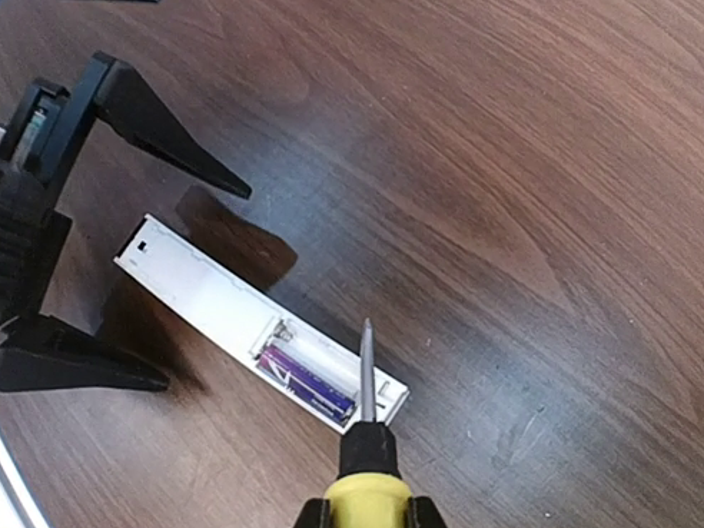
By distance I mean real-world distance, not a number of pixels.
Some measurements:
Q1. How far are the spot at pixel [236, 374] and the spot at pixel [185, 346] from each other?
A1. 3 centimeters

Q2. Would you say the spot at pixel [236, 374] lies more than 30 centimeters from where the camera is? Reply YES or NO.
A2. NO

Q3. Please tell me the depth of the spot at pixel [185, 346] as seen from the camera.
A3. 22 centimeters

